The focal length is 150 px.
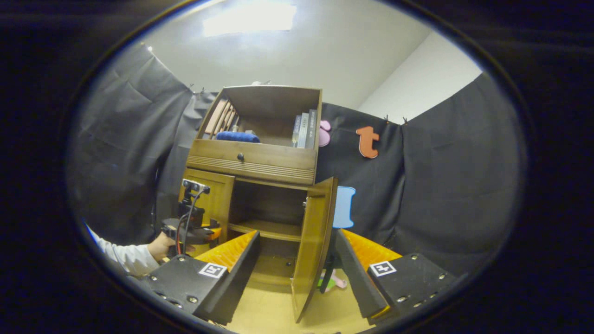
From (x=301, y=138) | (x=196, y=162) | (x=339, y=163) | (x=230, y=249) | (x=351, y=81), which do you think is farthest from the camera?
(x=351, y=81)

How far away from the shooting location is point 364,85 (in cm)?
203.9

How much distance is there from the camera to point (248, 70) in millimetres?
1807

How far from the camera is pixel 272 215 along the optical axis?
866mm

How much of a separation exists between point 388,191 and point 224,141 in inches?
41.69

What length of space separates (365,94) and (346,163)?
221.2 centimetres

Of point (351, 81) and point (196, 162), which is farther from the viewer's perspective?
point (351, 81)

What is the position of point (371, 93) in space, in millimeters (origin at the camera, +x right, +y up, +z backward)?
(1357, 1642, -2183)

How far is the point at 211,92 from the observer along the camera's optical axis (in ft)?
3.296

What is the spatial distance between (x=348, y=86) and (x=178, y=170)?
276.9 centimetres

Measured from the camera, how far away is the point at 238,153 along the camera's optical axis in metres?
0.556

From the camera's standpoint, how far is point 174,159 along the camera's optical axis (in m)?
0.754

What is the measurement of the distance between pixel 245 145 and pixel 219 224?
0.366 metres

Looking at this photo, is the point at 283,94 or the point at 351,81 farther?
the point at 351,81

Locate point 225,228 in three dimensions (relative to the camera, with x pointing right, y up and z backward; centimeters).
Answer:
(-27.7, -25.0, -47.8)

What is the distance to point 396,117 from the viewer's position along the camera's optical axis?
1.303 meters

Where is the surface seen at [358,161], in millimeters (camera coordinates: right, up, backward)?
(433, 73, -1007)

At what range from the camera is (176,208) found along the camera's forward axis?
0.677 meters

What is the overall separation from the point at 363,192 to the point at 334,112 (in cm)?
75.7

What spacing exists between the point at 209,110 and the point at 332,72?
85.99 inches

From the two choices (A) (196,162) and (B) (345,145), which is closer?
(A) (196,162)

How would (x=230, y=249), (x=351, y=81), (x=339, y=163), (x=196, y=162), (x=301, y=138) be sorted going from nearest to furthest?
(x=230, y=249) < (x=196, y=162) < (x=301, y=138) < (x=339, y=163) < (x=351, y=81)

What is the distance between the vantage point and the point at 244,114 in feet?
3.444
